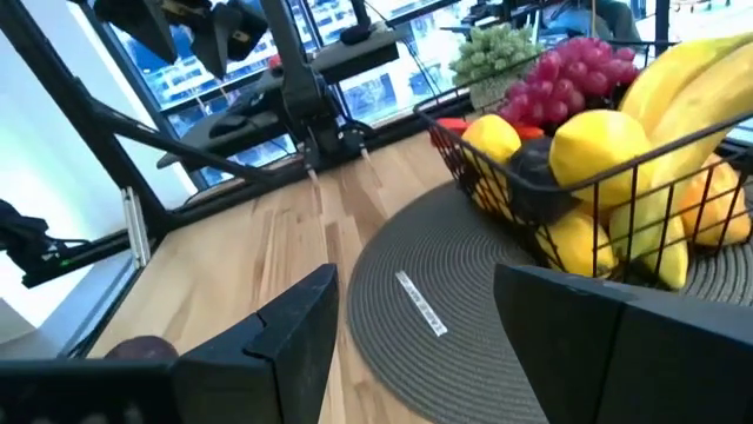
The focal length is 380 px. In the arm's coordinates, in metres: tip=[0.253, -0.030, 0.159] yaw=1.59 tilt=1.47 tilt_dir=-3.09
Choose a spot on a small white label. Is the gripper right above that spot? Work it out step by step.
Small white label: at (435, 323)
Spot straight below the gripper: below the picture
Offset right in the picture ≈ -0.020 m
Offset up in the picture ≈ 0.158 m
Picture right, in the arm's axes = (cos(yaw), sin(yaw)) = (cos(1.59), sin(1.59)) = (-0.019, 1.000)
Picture up, in the arm's axes = (-sin(yaw), cos(yaw)) = (-1.000, -0.019)
Move = offset right × picture right + offset up × picture up = -0.020 × (-0.019, 1.000) + 0.158 × (-1.000, -0.019) = (-0.158, -0.023) m
New position = tip + move = (0.253, -0.030) + (-0.158, -0.023) = (0.095, -0.053) m
Length of the move = √((-0.158)² + (-0.023)²) = 0.160 m
Lined up (within 0.02 m)? 0.160 ≥ 0.02, so no
